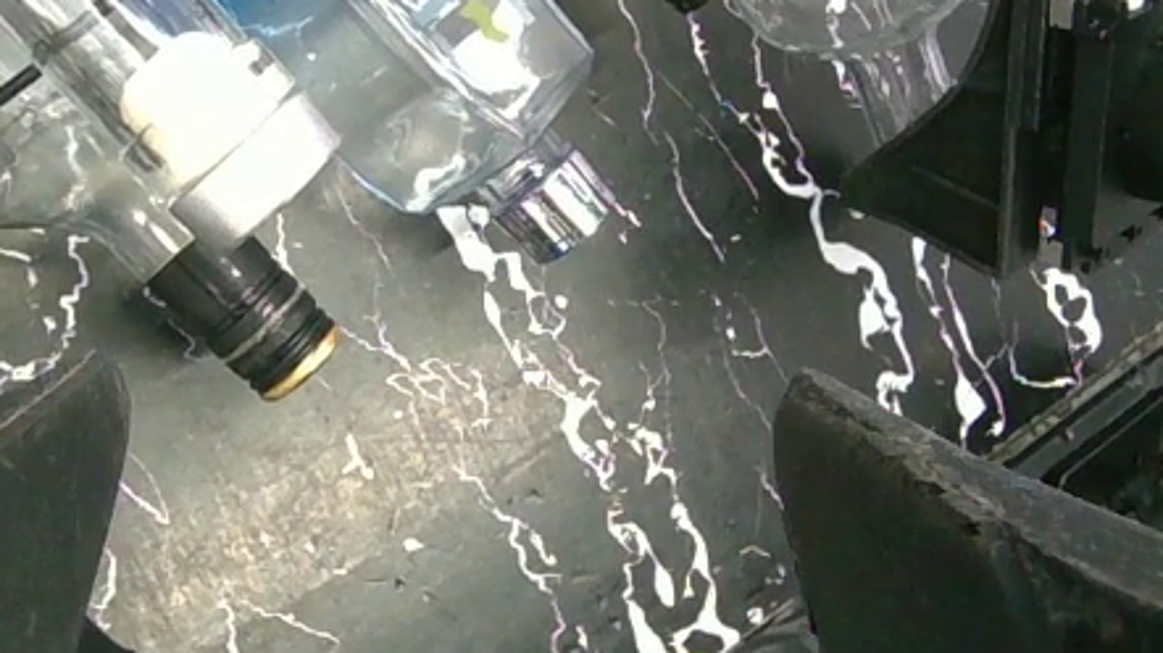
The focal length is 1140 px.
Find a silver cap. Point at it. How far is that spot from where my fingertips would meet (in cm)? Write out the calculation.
Where the fingertips would meet: pixel (440, 381), depth ≈ 14.9 cm
Silver cap: pixel (551, 209), depth ≈ 33.5 cm
Forward = object depth − fingertip depth = 33.5 − 14.9 = 18.6 cm
Right of the fingertips ≈ 3.0 cm
Down from the fingertips ≈ -2.8 cm
Distance = √(forward² + right² + down²) = √(18.6² + 3.0² + (-2.8)²) = 19.0 cm
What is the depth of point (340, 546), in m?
0.367
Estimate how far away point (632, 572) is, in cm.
40.8
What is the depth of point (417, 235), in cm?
38.6
